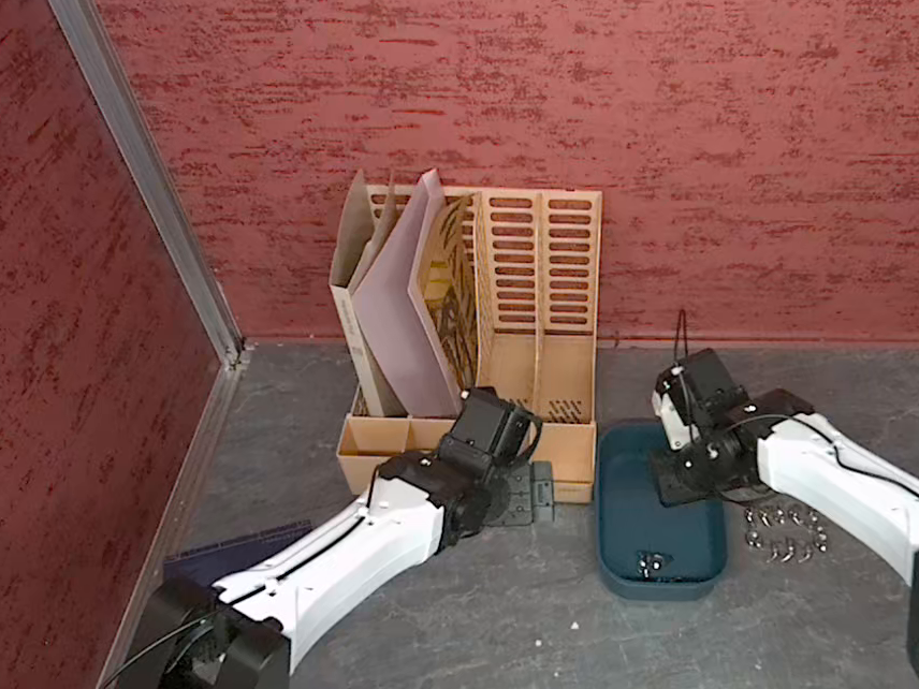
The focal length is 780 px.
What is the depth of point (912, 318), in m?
1.236
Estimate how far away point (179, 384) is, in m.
1.140
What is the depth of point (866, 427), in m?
1.146
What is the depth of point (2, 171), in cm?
77.0
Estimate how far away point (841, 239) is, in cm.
112.2
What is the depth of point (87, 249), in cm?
90.5
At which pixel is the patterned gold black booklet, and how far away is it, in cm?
(450, 290), 102.2 cm
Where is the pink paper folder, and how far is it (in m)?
(413, 361), 1.024 m
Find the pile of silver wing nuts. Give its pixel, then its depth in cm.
(648, 563), 97.8 cm
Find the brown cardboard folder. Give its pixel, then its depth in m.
(361, 225), 0.985 m
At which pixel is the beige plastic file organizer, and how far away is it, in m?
(509, 282), 1.174 m
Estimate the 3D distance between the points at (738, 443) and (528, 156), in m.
0.526
